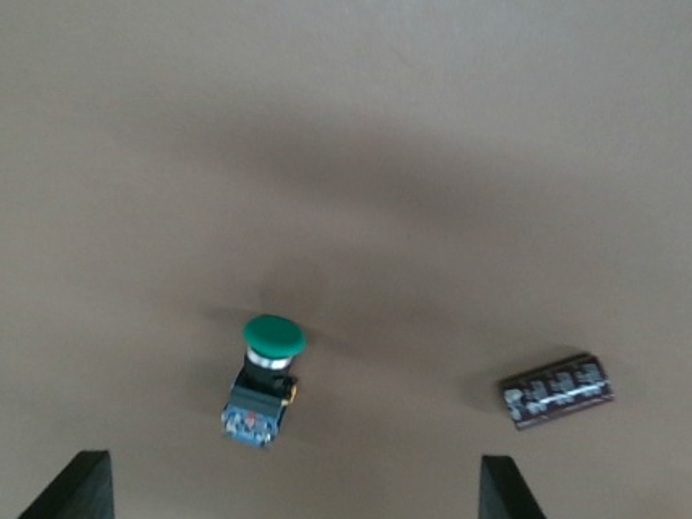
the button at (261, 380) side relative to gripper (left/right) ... left
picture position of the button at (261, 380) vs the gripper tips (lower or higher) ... higher
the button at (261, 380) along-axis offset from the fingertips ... 21.5 cm
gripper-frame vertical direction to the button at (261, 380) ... down
